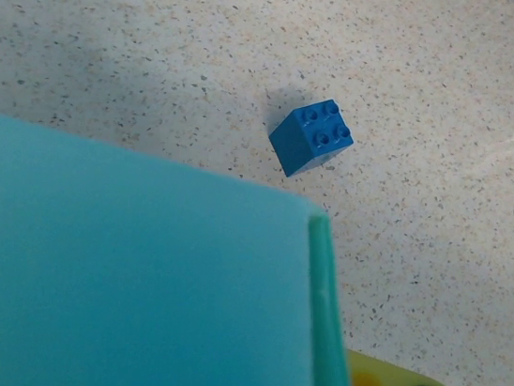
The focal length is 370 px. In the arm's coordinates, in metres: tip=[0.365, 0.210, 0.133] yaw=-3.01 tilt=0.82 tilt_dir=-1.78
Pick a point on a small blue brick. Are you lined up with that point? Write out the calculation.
Small blue brick: at (313, 133)
Spot straight below the gripper: (170, 337)
Offset right in the picture: about 0.073 m
Offset up in the picture: about 0.115 m
Picture right, in the arm's axes = (cos(yaw), sin(yaw)) = (cos(-3.01), sin(-3.01)) = (-0.991, -0.131)
Picture up, in the arm's axes = (-sin(yaw), cos(yaw)) = (0.131, -0.991)
Move = offset right * picture right + offset up * picture up = 0.073 * (-0.991, -0.131) + 0.115 * (0.131, -0.991) = (-0.057, -0.124) m
New position = tip + move = (0.365, 0.210) + (-0.057, -0.124) = (0.308, 0.086) m
Length of the move = sqrt((-0.057)^2 + (-0.124)^2) = 0.136 m
Lined up (within 0.02 m)? 0.136 >= 0.02, so no
